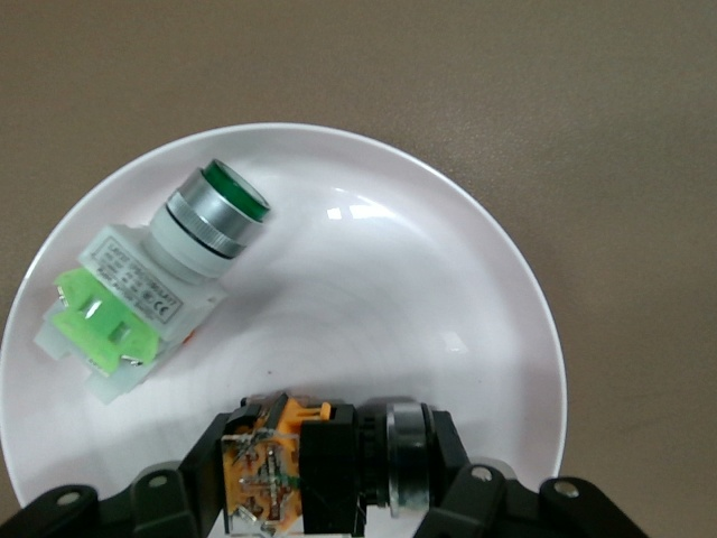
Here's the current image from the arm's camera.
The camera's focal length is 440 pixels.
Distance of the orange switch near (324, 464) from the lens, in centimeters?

~13.0 centimeters

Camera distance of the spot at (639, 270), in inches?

~6.0 inches

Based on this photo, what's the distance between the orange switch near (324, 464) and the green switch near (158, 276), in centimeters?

~7.4 centimeters

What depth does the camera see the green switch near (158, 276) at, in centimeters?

~12.5 centimeters

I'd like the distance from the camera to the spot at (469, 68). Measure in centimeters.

~14.8 centimeters

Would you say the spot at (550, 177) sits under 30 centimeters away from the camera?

Yes

